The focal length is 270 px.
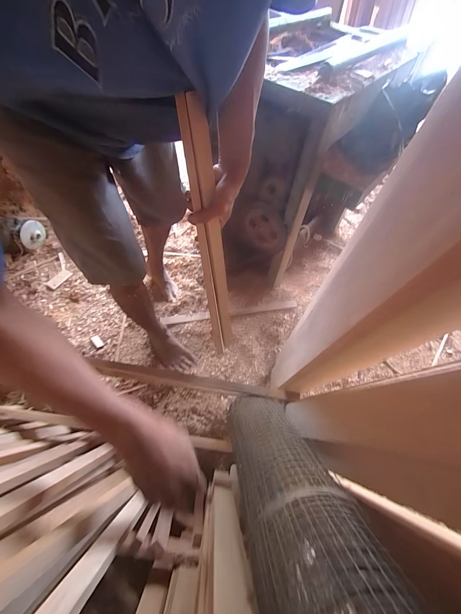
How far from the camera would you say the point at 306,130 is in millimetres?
632

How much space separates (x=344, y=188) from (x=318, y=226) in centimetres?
67.4

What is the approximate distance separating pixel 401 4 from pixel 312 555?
7.807ft

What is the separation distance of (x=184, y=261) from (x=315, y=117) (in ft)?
2.433

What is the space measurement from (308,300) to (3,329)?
1.024 metres

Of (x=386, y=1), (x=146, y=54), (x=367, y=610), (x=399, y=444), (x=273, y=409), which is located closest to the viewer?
(x=367, y=610)

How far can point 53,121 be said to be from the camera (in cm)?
38.9

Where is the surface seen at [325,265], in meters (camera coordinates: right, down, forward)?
(0.465, -0.202, 1.315)

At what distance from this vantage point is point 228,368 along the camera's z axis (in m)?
0.904

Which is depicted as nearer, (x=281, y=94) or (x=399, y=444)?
(x=399, y=444)

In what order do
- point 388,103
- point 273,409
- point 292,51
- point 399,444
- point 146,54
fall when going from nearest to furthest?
point 146,54 < point 399,444 < point 273,409 < point 388,103 < point 292,51

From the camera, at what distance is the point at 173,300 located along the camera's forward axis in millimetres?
1075

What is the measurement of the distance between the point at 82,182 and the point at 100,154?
0.183 ft

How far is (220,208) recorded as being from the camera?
0.470m

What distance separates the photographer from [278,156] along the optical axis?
737 mm

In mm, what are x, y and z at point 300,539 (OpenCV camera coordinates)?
(54, 178, 207)

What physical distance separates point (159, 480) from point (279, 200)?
2.492 ft

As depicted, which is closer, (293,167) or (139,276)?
(139,276)

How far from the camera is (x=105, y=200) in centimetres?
49.6

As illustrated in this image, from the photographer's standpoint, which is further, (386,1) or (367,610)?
(386,1)

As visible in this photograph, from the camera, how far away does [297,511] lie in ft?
0.758

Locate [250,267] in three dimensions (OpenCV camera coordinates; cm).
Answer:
(8.6, -16.6, 113.3)

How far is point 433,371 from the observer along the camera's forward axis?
20.3cm
